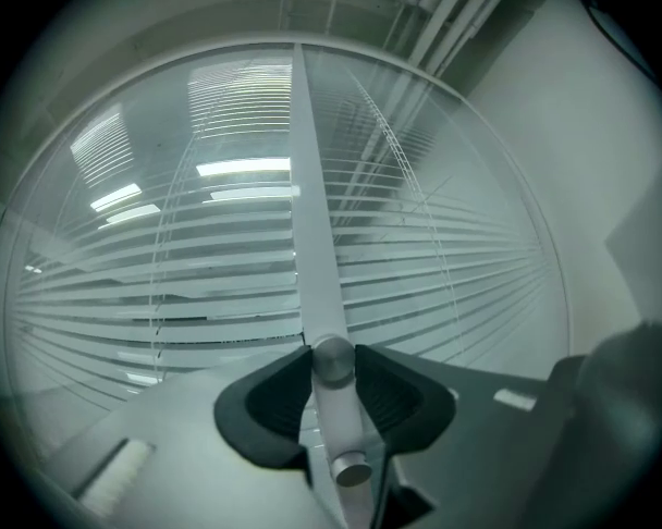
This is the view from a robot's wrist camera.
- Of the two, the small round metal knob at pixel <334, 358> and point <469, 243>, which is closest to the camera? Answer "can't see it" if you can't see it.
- the small round metal knob at pixel <334, 358>
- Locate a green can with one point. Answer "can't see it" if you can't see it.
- can't see it
